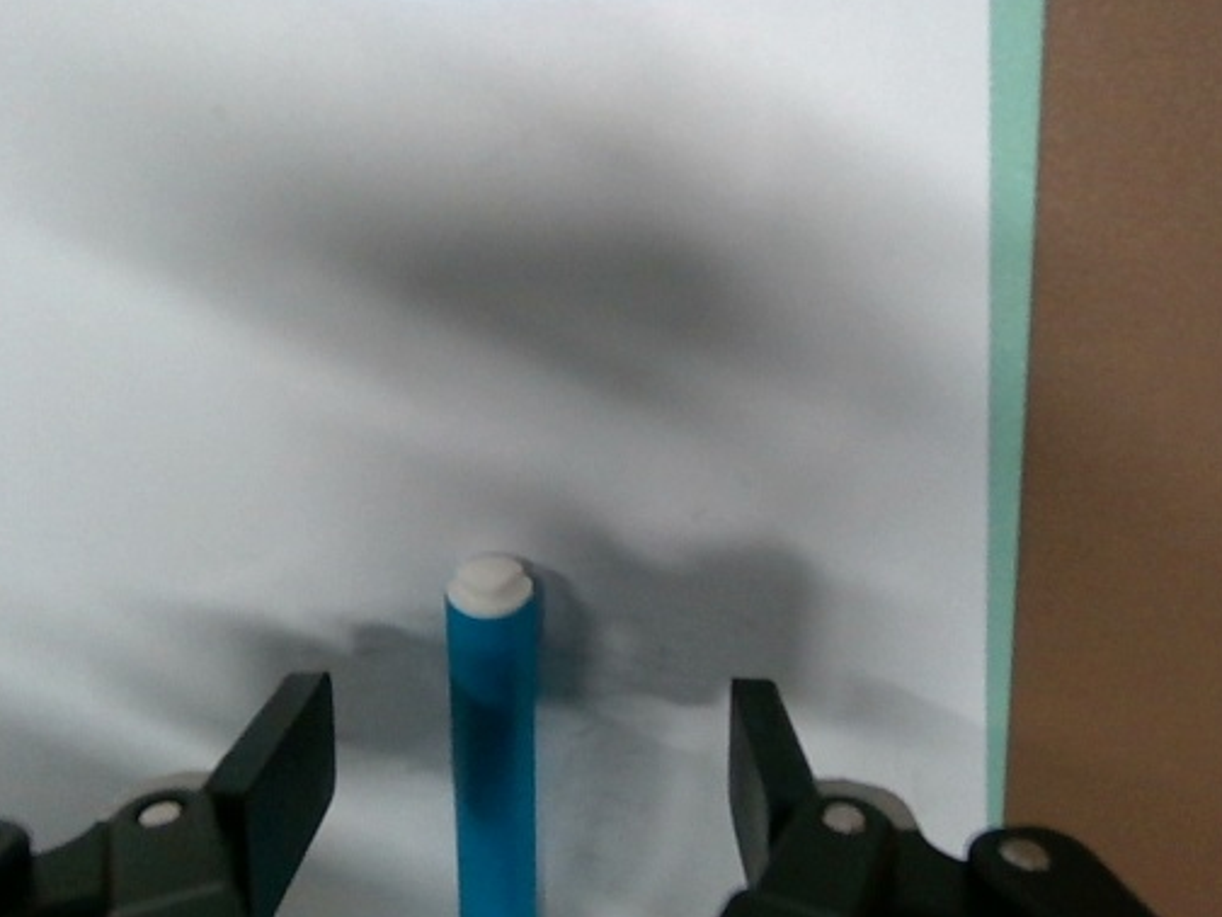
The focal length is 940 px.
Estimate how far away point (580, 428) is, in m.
0.166
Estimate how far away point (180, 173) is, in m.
0.156
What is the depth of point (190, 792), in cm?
11.8
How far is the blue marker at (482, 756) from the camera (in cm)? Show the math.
Real span ≈ 1.5 cm
Endpoints: (452, 756), (534, 756)
Span in the image = 534 - 452 = 82 px
Depth = focal length * real span / span in the image = 940 * 1.5 / 82 = 17.2 cm
